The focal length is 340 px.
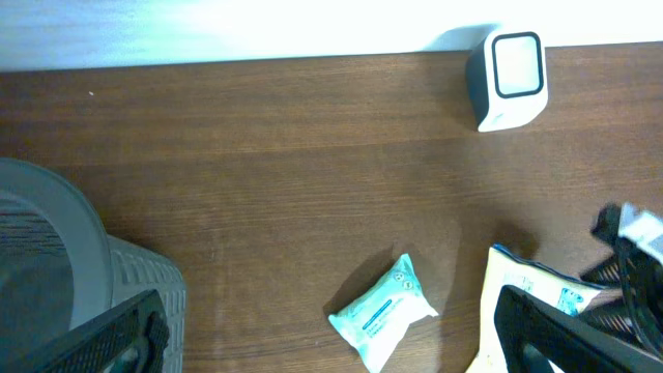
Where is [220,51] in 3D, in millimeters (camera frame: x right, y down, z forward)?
(-167, -200, 492)

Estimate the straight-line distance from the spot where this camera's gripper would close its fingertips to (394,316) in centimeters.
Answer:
35.2

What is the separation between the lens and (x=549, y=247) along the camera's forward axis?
18.96 inches

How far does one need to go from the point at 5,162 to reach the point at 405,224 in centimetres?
41.0

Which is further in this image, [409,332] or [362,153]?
[362,153]

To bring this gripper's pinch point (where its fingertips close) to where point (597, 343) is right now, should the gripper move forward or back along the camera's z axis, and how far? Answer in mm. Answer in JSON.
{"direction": "back", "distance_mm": 31}

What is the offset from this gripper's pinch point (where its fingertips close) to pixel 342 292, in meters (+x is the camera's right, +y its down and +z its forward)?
(0.013, 0.106, 0.352)

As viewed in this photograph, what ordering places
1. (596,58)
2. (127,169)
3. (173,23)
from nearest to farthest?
(173,23) → (127,169) → (596,58)

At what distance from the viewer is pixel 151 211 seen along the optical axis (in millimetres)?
454

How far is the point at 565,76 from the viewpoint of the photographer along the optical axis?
546mm

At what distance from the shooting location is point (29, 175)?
0.191m

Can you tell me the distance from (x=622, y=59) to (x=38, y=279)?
36.69 inches

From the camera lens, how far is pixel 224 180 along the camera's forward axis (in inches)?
18.51

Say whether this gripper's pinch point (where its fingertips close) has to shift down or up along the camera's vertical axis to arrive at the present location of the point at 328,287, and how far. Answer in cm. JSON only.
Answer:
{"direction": "down", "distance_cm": 9.9}

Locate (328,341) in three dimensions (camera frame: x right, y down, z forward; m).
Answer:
(-0.006, 0.198, 0.433)

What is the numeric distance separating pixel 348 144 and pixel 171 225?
0.270 m

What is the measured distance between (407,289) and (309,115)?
27.9 centimetres

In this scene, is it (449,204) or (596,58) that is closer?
(449,204)

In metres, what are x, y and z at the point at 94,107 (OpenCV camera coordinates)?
(-0.345, -0.116, 0.481)

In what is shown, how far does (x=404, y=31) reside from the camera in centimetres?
48.5

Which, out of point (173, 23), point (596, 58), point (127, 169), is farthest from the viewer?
point (596, 58)

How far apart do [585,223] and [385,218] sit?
11.87 inches

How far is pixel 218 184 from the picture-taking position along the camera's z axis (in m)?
0.469

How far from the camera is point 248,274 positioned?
17.50 inches

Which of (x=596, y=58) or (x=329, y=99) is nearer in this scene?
(x=329, y=99)

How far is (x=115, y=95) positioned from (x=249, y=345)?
40.1 centimetres

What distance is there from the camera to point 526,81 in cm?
45.5
